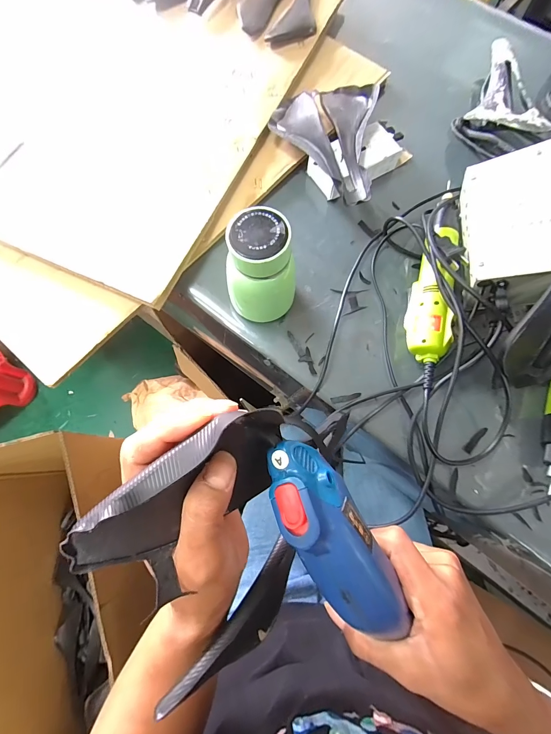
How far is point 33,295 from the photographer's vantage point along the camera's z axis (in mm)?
384

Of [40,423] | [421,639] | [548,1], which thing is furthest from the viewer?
[548,1]

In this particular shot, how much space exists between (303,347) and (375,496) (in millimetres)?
276

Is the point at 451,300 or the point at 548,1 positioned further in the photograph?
the point at 548,1

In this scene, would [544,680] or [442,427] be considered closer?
[442,427]

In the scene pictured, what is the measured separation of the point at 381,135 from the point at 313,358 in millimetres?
349

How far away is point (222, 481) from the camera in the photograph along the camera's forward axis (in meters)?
0.154

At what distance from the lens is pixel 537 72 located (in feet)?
1.843

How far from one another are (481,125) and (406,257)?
285 mm

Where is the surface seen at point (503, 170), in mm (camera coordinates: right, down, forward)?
(253, -218, 346)

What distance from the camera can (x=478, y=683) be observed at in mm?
170

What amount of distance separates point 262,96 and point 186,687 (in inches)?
26.41

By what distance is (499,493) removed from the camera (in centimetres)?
35.5

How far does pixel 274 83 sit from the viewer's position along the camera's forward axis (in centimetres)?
48.3

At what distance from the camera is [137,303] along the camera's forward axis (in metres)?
0.391

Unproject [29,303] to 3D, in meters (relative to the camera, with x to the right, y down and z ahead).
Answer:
(-0.300, -0.077, 0.381)

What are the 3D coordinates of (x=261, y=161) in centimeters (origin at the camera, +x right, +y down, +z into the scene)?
(-2.1, -30.1, 45.7)

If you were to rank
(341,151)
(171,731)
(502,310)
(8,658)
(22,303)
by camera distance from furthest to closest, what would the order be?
(8,658) > (341,151) > (22,303) > (502,310) > (171,731)

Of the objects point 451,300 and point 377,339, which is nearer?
point 451,300

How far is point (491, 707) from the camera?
171 mm

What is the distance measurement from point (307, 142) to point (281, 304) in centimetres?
24.9

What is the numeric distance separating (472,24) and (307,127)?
0.430 meters

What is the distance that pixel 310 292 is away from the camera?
1.363 ft
